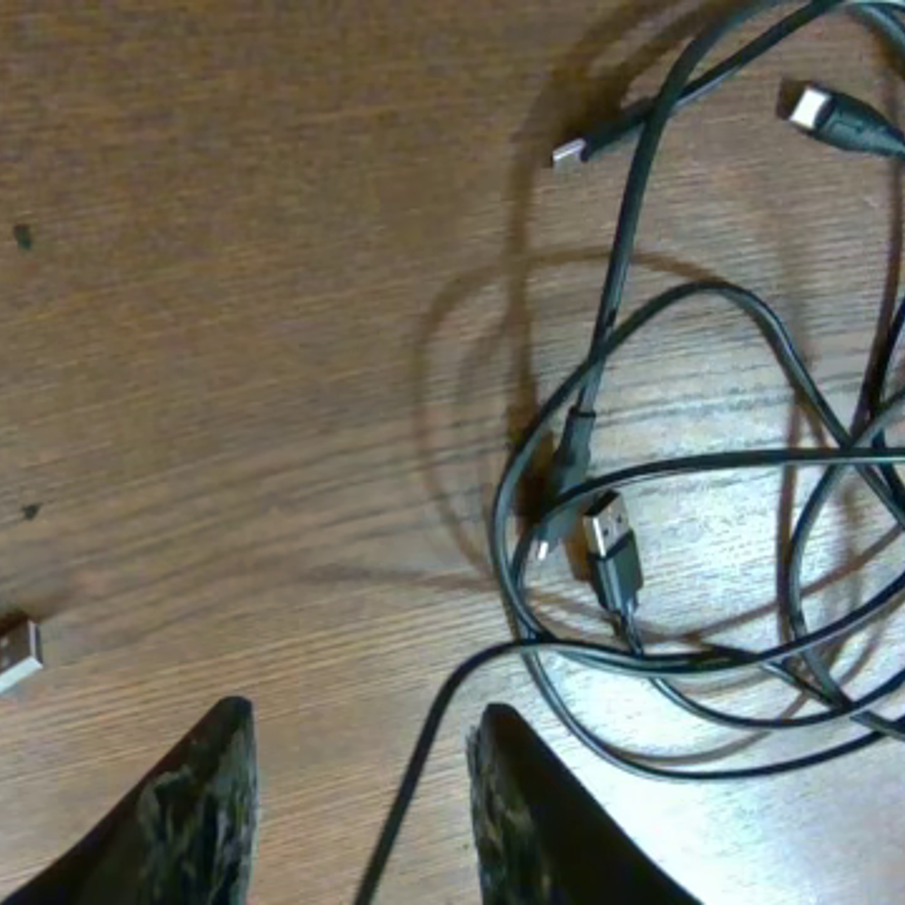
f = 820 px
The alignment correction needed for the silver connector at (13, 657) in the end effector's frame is 7.9 cm to the left and 4.6 cm down.
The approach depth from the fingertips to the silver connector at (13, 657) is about 6.9 cm.
